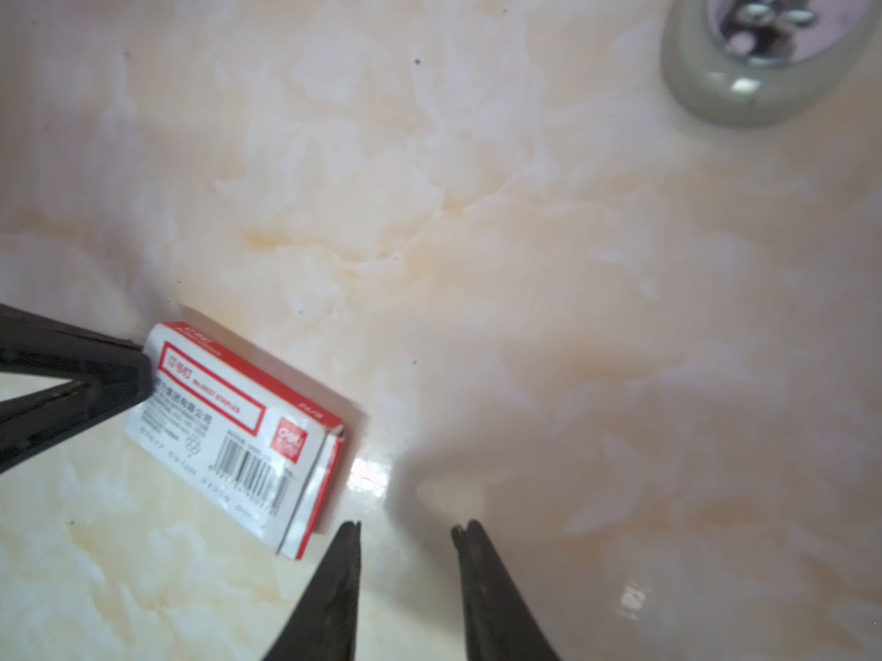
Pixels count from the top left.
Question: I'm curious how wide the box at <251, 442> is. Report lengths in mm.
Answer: 41

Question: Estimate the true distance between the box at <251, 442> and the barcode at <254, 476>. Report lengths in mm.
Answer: 10

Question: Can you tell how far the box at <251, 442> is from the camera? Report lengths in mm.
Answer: 110

